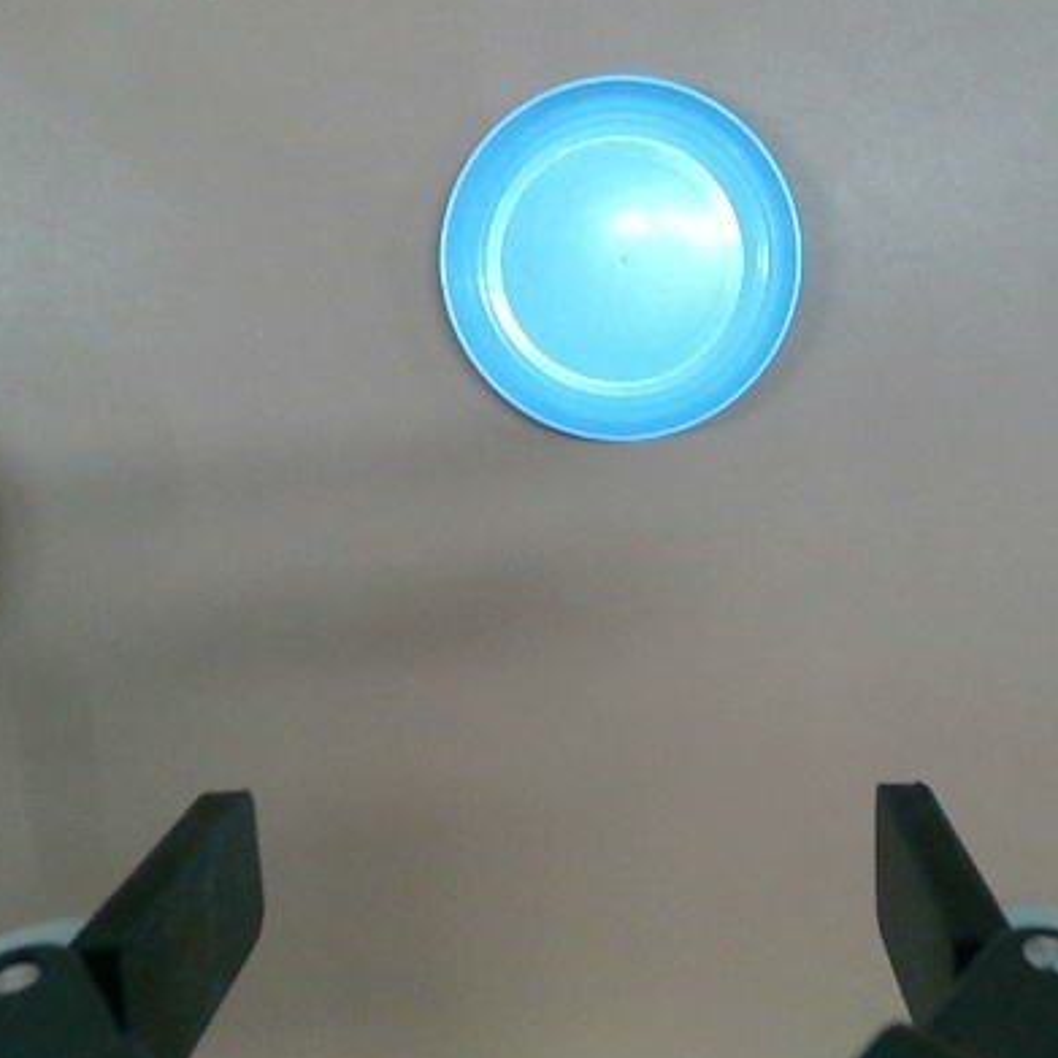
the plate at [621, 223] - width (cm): 19.8
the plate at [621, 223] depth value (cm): 58.8
